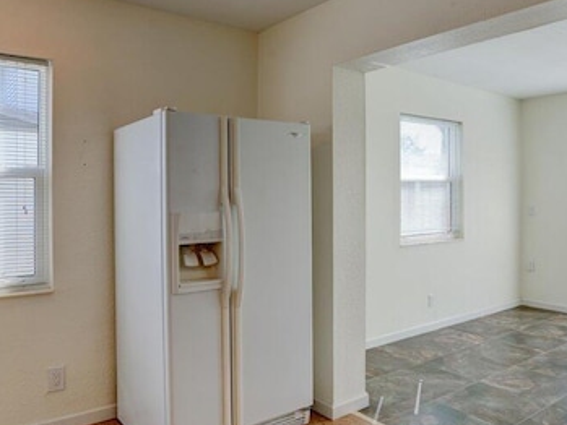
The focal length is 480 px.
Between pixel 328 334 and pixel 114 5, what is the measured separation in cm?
238

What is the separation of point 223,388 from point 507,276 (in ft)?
14.3

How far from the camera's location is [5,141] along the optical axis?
266 cm

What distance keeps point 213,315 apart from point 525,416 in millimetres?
2015

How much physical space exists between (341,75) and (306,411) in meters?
2.01

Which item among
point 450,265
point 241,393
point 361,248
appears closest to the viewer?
point 241,393

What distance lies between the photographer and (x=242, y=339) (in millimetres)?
2544

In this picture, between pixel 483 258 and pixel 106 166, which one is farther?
pixel 483 258

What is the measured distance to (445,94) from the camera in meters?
4.84

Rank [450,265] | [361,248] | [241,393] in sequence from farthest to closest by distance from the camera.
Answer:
[450,265], [361,248], [241,393]

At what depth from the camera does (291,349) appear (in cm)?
273

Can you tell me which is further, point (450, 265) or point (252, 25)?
point (450, 265)

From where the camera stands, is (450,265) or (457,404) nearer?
(457,404)

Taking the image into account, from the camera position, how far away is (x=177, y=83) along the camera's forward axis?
10.3 ft

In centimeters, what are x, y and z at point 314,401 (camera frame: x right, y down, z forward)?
(20, 117, 305)

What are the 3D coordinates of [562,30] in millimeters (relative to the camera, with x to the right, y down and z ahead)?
(1938, -1267, 3269)

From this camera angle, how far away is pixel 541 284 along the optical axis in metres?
5.63

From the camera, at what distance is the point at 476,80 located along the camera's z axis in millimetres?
4799

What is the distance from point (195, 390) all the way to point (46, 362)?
3.14ft

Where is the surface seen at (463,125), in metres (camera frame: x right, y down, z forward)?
(1.91, -0.92, 5.04)

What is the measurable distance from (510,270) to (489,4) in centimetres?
436

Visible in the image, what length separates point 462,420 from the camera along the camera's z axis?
290 centimetres

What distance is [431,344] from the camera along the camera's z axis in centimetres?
436
